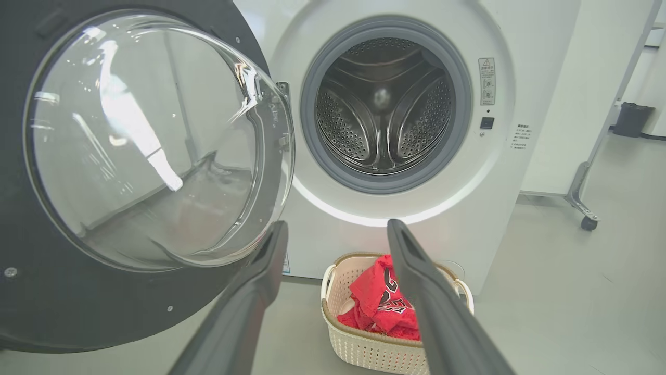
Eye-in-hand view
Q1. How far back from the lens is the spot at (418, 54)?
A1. ~47.5 centimeters

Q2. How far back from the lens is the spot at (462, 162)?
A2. ~48.8 centimeters

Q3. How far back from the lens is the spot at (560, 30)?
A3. ~36.8 centimeters

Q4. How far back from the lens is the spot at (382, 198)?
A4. ~55.2 centimeters

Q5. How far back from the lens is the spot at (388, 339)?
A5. ~43.1 centimeters

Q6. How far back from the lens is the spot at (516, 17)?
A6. ~36.8 centimeters

